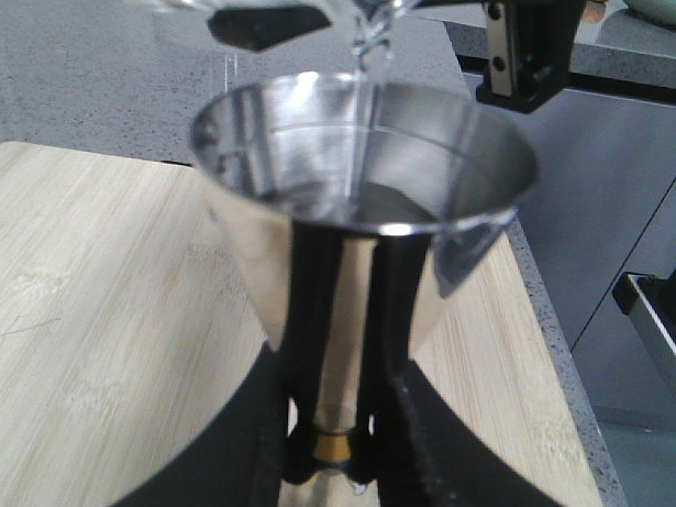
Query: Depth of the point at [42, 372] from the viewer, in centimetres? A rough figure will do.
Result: Around 19 cm.
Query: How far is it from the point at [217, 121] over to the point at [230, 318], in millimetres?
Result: Somewhere around 132 mm.
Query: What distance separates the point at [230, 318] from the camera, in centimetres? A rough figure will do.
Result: Roughly 22 cm from the viewpoint.
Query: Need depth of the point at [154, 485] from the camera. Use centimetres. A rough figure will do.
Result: Roughly 6 cm from the viewpoint.
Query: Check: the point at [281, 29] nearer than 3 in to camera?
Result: No
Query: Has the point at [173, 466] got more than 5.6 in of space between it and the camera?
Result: No
